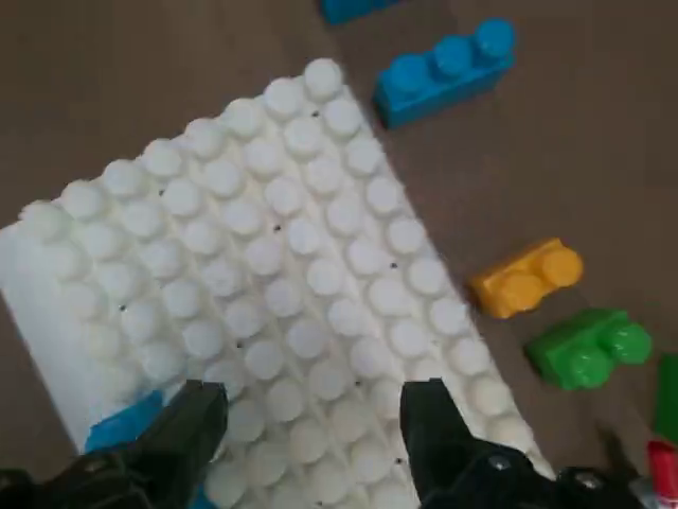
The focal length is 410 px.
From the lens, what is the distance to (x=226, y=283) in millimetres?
279

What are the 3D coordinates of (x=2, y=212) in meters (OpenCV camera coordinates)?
(-0.261, -0.035, 0.312)

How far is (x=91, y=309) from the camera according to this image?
281mm

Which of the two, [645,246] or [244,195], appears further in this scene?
[645,246]

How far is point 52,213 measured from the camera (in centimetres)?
28.1

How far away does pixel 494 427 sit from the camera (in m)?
0.282

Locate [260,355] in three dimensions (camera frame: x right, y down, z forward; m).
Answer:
(-0.056, 0.066, 0.279)

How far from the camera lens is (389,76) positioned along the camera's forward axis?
0.277 meters

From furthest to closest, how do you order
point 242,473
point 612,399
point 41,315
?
point 612,399 → point 41,315 → point 242,473

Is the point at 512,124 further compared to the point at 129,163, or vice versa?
the point at 512,124

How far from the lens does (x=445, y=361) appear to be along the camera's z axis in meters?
0.288

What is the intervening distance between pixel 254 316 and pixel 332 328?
5.4cm

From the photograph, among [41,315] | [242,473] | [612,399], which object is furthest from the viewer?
[612,399]

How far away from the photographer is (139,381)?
0.918 ft

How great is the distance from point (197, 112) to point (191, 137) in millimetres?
48

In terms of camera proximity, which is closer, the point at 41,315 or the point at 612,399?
the point at 41,315

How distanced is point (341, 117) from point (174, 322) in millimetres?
186

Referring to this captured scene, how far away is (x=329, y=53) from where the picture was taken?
32.6 centimetres

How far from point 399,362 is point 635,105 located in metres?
0.282

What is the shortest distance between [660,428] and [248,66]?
42.6cm

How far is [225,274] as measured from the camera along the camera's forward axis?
279mm

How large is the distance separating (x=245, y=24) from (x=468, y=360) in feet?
1.011

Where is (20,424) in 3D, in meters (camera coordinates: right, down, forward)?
(-0.239, 0.123, 0.302)
